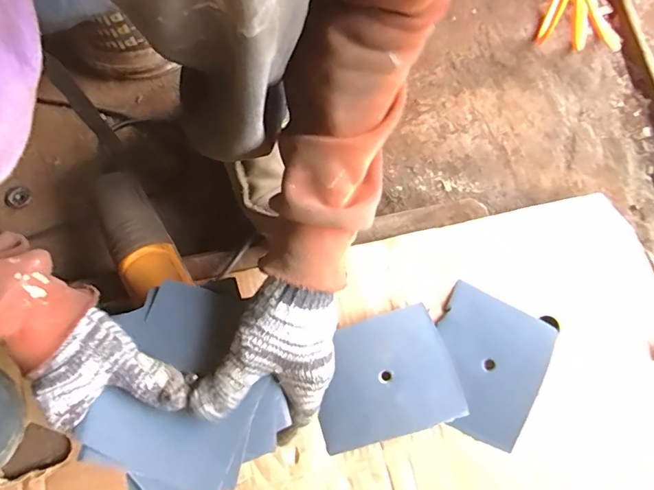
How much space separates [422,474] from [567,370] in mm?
184

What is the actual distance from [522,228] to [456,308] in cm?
12.5

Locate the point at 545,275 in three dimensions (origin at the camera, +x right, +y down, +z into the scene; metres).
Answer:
(0.240, 0.034, 0.486)

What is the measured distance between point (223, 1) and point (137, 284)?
12.29 inches

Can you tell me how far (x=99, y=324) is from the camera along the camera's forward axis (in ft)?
1.121

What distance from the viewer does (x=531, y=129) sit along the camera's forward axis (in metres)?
0.568

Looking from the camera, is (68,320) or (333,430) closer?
(68,320)

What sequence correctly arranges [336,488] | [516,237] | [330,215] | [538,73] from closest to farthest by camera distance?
1. [330,215]
2. [336,488]
3. [516,237]
4. [538,73]

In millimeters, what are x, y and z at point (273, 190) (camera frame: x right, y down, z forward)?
(-58, -59, 476)

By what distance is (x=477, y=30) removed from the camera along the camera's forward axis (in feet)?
1.986

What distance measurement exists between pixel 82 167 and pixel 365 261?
0.376 metres

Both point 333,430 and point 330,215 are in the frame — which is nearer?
point 330,215

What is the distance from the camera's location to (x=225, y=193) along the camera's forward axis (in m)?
0.567

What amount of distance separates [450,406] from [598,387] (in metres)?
0.158

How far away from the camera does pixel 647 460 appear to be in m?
0.429

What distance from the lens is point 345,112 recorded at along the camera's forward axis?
0.959 feet

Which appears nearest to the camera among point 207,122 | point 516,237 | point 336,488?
point 207,122

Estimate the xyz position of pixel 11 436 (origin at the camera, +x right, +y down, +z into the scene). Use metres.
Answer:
(-0.304, 0.185, 0.425)

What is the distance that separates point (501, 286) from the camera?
47.9 centimetres

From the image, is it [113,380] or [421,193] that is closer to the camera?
[113,380]

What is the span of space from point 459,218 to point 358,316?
0.534 feet

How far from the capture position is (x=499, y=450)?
0.429m

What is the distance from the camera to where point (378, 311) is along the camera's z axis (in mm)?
467
